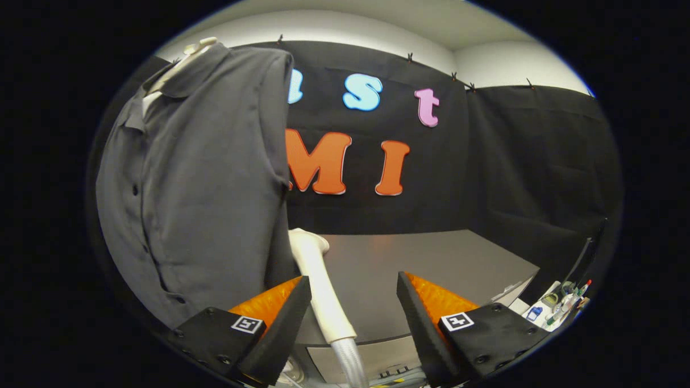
Q: Depth reading at the grey table @ (441,257)?
A: 35.8 centimetres
Q: Depth reading at the white garment steamer handle @ (321,286)?
A: 20.5 centimetres
Q: Depth reading at the dark grey button-up polo shirt @ (196,178)?
A: 16.1 centimetres
